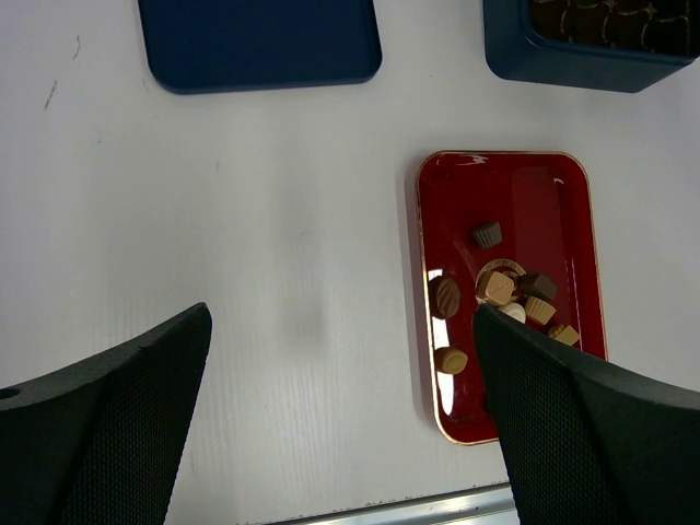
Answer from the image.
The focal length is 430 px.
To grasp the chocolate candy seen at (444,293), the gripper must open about 0.9 inches.
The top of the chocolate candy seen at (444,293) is 0.6 inches above the table.
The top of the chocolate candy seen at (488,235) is 0.7 inches above the table.
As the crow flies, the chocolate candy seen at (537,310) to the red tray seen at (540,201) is 4.0 inches.
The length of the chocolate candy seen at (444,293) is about 1.4 inches.
